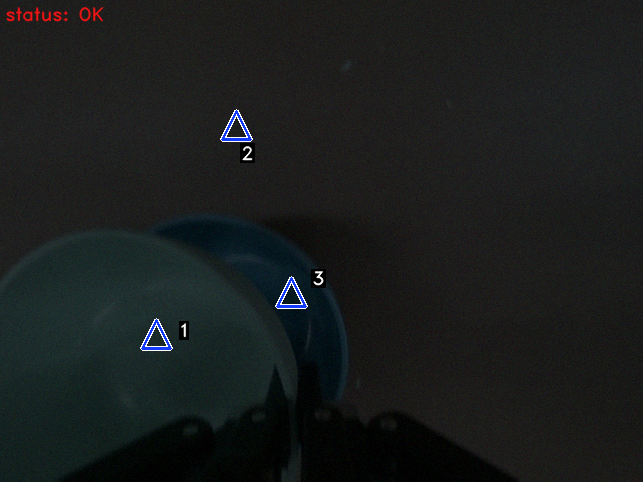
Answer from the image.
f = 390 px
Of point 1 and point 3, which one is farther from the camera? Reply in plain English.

It's point 3.

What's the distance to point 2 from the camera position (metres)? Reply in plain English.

About 0.223 m.

